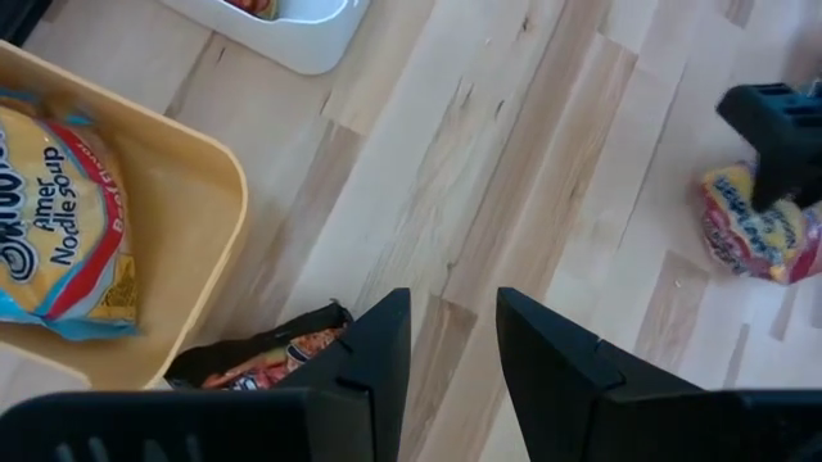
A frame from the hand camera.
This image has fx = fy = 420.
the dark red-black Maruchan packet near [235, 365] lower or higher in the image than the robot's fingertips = lower
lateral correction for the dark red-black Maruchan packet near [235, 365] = left
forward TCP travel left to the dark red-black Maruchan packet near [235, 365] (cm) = 10.4
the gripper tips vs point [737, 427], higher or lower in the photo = higher
